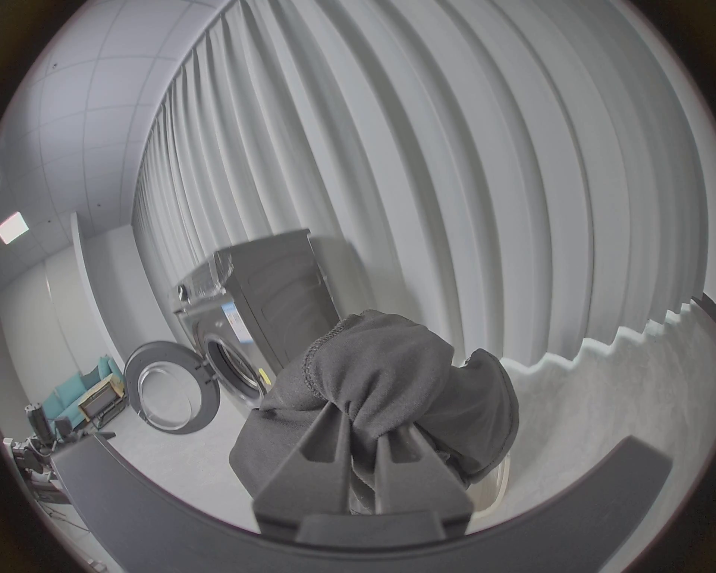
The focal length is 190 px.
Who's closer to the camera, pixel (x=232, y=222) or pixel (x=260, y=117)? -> Pixel (x=260, y=117), I think.
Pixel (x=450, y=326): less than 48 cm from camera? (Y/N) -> N
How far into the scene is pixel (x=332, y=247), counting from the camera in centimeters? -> 85.2 cm.
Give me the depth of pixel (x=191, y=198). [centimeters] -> Maybe 108.9 cm.
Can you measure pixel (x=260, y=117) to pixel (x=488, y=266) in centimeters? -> It's about 126.9 cm.
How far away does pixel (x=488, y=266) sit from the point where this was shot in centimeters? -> 60.2 cm.
